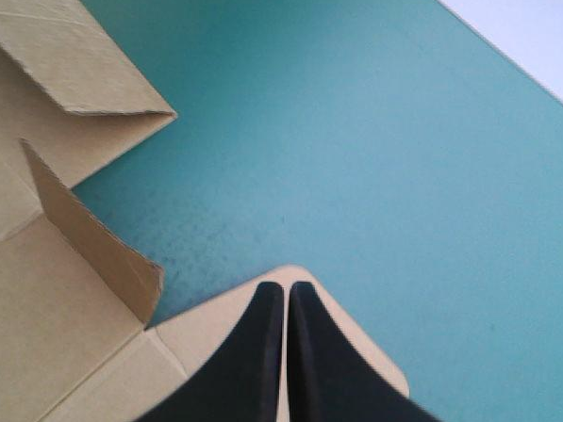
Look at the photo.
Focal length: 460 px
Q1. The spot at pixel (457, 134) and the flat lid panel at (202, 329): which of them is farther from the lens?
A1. The spot at pixel (457, 134)

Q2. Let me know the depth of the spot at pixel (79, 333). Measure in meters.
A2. About 0.277 meters

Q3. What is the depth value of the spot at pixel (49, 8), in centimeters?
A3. About 31.2 centimeters

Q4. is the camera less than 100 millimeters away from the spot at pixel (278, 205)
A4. No

